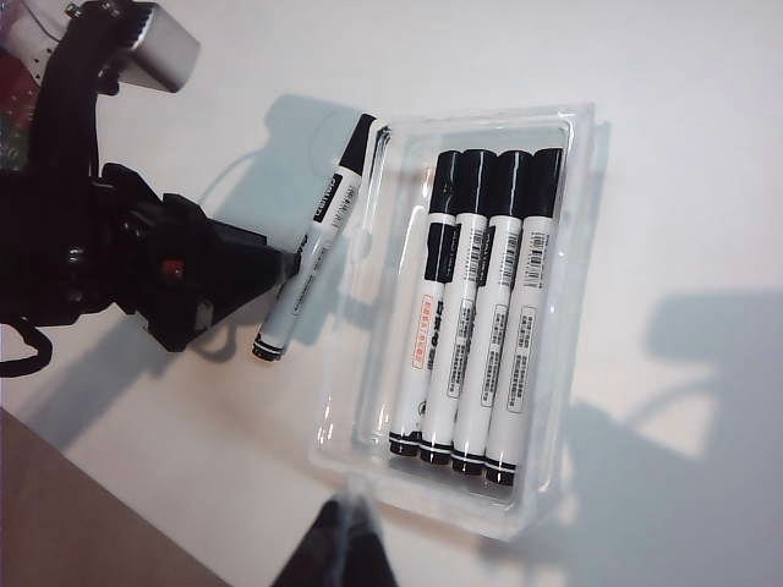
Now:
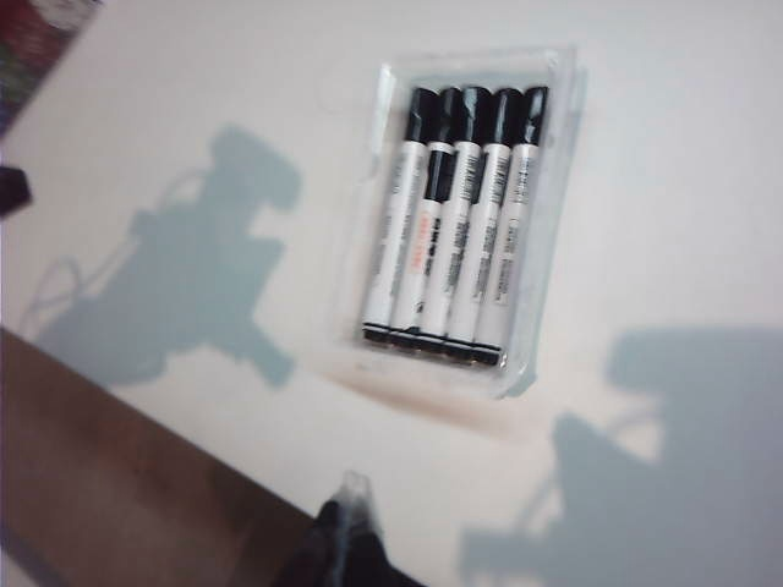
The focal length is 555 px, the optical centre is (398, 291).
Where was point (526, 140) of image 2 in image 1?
[540, 211]
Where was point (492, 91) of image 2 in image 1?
[498, 153]
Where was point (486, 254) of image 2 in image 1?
[496, 348]
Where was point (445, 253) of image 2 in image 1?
[450, 344]
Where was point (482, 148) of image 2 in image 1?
[489, 220]
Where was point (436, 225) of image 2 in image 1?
[438, 310]
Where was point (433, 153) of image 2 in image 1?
[434, 225]
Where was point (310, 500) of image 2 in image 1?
out of view
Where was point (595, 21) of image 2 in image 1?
[617, 65]
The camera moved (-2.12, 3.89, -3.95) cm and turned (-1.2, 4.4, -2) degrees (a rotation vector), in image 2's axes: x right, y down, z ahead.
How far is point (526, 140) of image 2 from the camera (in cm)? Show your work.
Same point in image 1: (540, 211)
Lens distortion: small
Corrected for the turn = (540, 211) rotated by (1.2, -4.4, 2) degrees = (499, 205)
Parallax in y = 205 - 140 = 65 px
Pixels from centre = 205 - 291 = -86 px
Depth = (focal length * move down - pixels from centre * move ahead) / parallax = (555 * 3.89 - (-86) * (-3.95)) / 65 = (2158.95 - 339.7) / 65 = 1819.25 / 65 = 28.0 cm
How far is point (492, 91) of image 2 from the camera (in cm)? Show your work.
Same point in image 1: (498, 153)
Lens distortion: small
Corrected for the turn = (498, 153) rotated by (1.2, -4.4, 2) degrees = (460, 145)
Parallax in y = 145 - 91 = 54 px
Pixels from centre = 145 - 291 = -146 px
Depth = (focal length * move down - pixels from centre * move ahead) / parallax = (555 * 3.89 - (-146) * (-3.95)) / 54 = (2158.95 - 576.7) / 54 = 1582.25 / 54 = 29.3 cm
